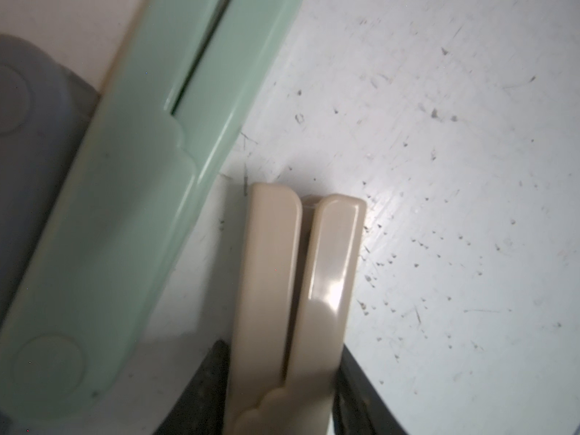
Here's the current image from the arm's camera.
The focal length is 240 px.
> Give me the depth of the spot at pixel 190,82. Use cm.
7 cm.
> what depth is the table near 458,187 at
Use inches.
4 in.
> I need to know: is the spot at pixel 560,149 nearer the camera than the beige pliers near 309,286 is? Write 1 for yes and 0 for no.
0
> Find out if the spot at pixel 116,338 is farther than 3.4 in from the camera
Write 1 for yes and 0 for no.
0
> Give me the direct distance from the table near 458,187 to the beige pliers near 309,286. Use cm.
8 cm.
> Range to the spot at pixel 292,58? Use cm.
9 cm.
